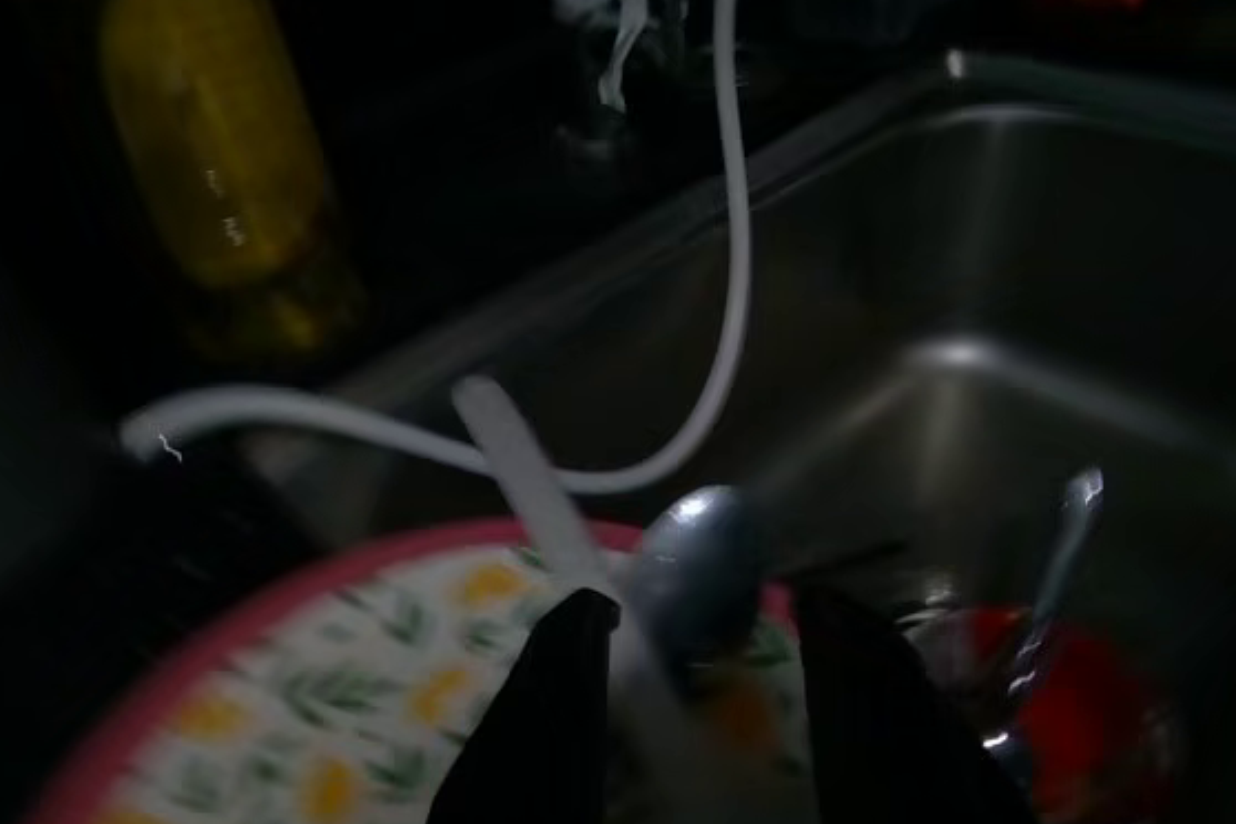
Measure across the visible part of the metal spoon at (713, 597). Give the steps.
True size ≈ 4.2 cm
Endpoints: (667, 510), (739, 647)
Apparent size = √((739 − 667)² + (647 − 510)²) = 155 px
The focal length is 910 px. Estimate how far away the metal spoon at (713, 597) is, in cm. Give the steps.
Depth = focal length × true size ÷ apparent size = 910 × 4.2 ÷ 155 = 24.7 cm
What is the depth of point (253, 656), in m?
0.248
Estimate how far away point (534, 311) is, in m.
0.430
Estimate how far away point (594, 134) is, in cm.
48.5
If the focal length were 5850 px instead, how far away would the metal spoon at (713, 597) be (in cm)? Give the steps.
Depth = focal length × true size ÷ apparent size = 5850 × 4.2 ÷ 155 = 158.5 cm
